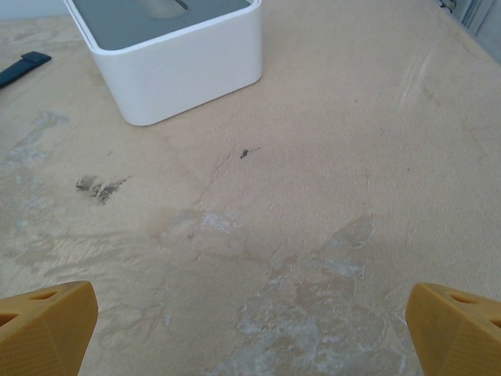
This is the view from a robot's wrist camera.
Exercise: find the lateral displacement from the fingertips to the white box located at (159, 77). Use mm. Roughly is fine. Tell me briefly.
It's 63 millimeters left.

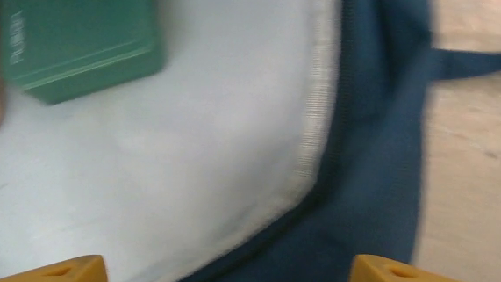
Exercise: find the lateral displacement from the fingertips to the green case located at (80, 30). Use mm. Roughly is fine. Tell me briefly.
It's 68 millimeters left.

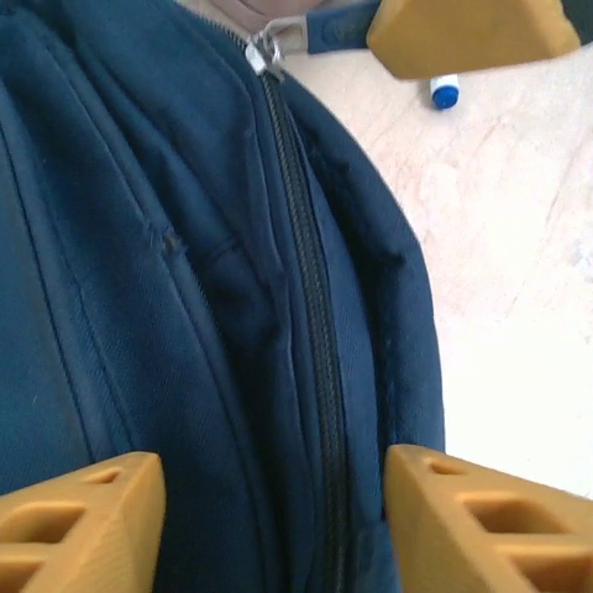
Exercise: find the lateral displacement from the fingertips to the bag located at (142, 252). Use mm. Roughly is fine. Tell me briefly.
It's 29 millimeters left.

